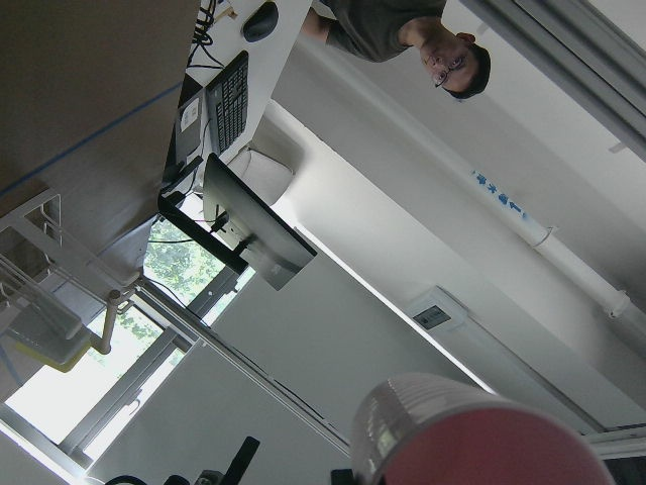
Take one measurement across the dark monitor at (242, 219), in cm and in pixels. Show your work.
Physical size ~ 31.2 cm
Edges: (203, 182), (296, 272)
Apparent size = sqrt((296 - 203)**2 + (272 - 182)**2) = 129 px
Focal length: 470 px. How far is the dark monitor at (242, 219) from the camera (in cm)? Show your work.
Depth = focal length * physical size / apparent size = 470 * 31.2 / 129 = 113.7 cm
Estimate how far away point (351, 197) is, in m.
2.530
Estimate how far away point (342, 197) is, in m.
2.571
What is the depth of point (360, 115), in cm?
248.6
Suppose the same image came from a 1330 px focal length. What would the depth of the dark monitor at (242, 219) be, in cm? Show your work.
Depth = focal length * physical size / apparent size = 1330 * 31.2 / 129 = 321.7 cm
